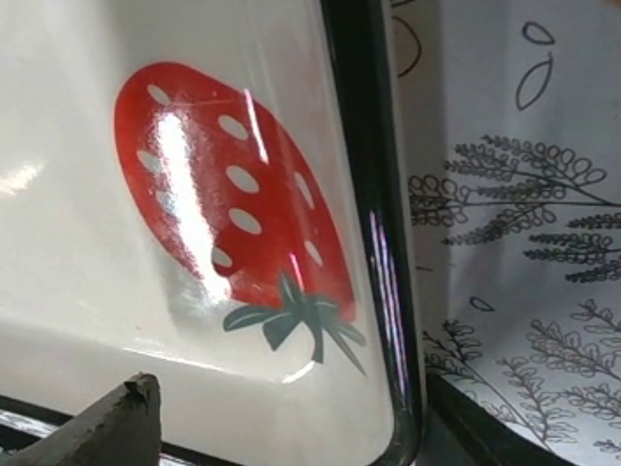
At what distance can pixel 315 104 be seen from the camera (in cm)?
10.5

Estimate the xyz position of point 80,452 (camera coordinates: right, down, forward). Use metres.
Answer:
(-0.030, 0.029, 0.097)

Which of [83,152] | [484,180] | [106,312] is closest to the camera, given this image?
[484,180]

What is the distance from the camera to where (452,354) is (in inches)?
5.43

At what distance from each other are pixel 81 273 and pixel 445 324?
76mm

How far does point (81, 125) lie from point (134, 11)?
0.027 metres

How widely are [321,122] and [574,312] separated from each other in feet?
0.163

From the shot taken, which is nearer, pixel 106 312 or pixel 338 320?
pixel 338 320

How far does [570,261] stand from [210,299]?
0.225 feet

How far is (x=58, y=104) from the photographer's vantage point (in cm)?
12.3

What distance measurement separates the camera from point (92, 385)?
18.6cm

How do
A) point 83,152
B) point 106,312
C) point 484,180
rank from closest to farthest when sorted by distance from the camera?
1. point 484,180
2. point 83,152
3. point 106,312

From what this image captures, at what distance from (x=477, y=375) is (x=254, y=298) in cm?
4.4

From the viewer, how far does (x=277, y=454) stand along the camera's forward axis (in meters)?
0.172

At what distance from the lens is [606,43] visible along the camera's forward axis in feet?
0.286

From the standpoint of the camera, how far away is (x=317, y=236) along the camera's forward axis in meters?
0.123

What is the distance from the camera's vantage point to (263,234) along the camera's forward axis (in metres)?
0.128

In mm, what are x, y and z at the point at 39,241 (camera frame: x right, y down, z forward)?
(-56, 2, 155)

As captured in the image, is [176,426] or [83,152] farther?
[176,426]

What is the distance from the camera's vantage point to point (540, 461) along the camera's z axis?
9.6 cm

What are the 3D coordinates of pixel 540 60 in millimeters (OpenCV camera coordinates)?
(27, -20, 91)

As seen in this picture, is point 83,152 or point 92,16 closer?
point 92,16

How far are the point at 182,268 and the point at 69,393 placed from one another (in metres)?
0.069
